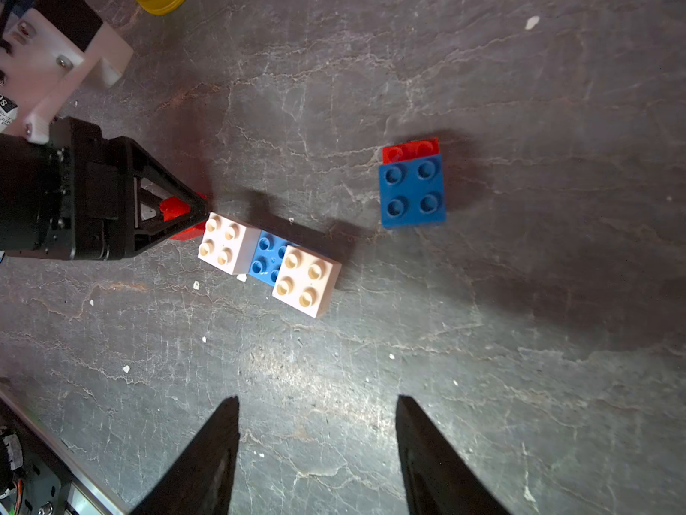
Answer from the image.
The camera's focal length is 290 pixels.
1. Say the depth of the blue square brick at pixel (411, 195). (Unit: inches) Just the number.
6.1
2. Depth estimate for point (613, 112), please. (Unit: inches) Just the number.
6.5
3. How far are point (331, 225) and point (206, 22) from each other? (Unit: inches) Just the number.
8.3
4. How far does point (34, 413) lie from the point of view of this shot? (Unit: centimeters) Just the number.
30.1
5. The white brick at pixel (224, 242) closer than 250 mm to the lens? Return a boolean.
true
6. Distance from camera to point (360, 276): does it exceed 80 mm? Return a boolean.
true
